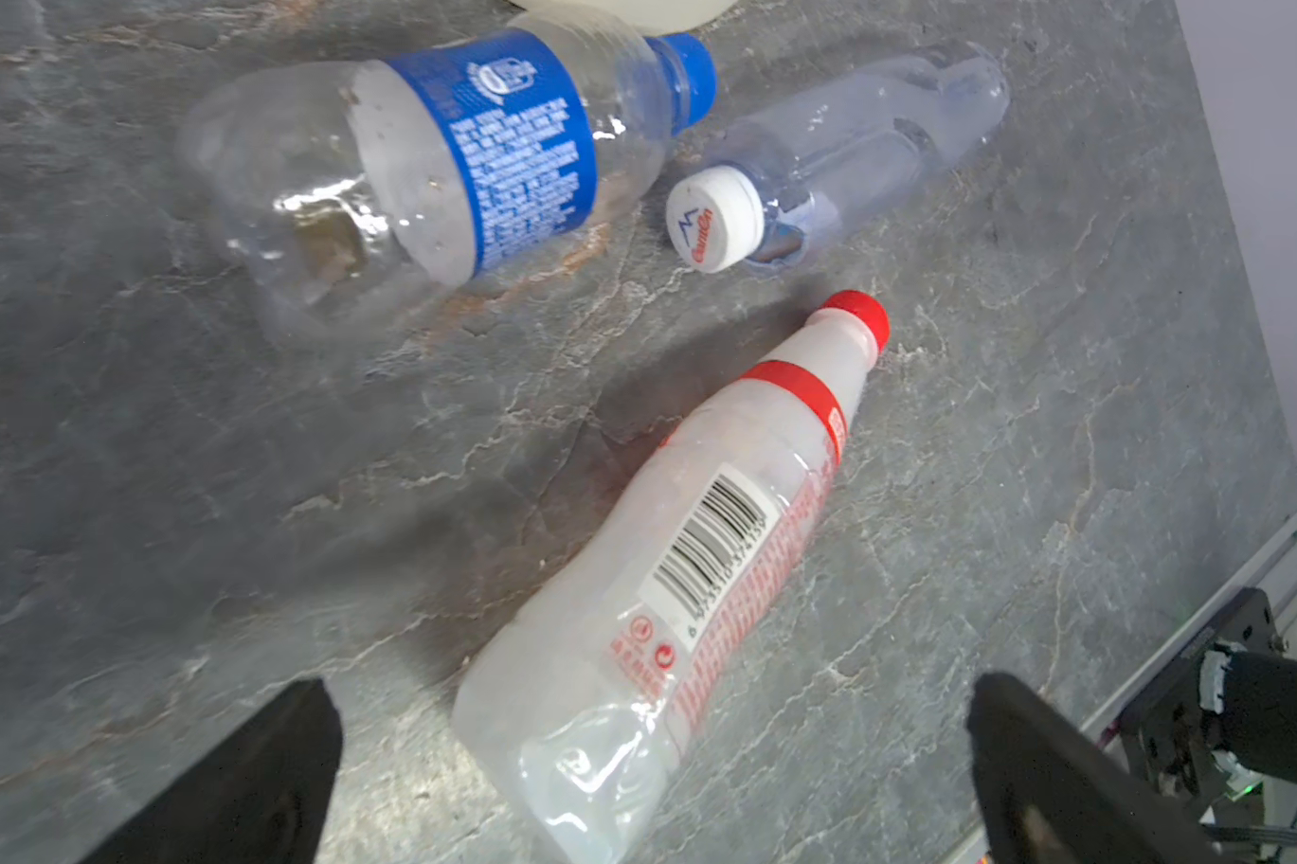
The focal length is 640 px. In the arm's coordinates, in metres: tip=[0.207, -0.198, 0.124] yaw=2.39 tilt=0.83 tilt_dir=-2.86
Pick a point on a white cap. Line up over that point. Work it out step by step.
White cap: pixel (713, 211)
Spot straight below the gripper: (444, 619)
Gap right in the picture ≈ 0.068 m
Gap up in the picture ≈ 0.119 m
Picture right, in the arm's axes = (cos(yaw), sin(yaw)) = (cos(2.39), sin(2.39)) = (-0.731, 0.683)
Picture up, in the arm's axes = (-sin(yaw), cos(yaw)) = (-0.683, -0.731)
Move = gap right · picture right + gap up · picture up = 0.068 · (-0.731, 0.683) + 0.119 · (-0.683, -0.731) = (-0.131, -0.041) m
Target = tip + move = (0.207, -0.198) + (-0.131, -0.041) = (0.076, -0.239) m
Distance to move = √((-0.131)² + (-0.041)²) = 0.137 m
Lined up already (within 0.02 m)? 0.137 ≥ 0.02, so no
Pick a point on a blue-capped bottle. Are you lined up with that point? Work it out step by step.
Blue-capped bottle: pixel (385, 176)
Spot straight below the gripper: (444, 619)
Gap right in the picture ≈ -0.034 m
Gap up in the picture ≈ 0.098 m
Picture right, in the arm's axes = (cos(yaw), sin(yaw)) = (cos(2.39), sin(2.39)) = (-0.731, 0.683)
Picture up, in the arm's axes = (-sin(yaw), cos(yaw)) = (-0.683, -0.731)
Move = gap right · picture right + gap up · picture up = -0.034 · (-0.731, 0.683) + 0.098 · (-0.683, -0.731) = (-0.042, -0.095) m
Target = tip + move = (0.207, -0.198) + (-0.042, -0.095) = (0.165, -0.293) m
Distance to move = √((-0.042)² + (-0.095)²) = 0.104 m
Lined up (within 0.02 m)? 0.104 ≥ 0.02, so no
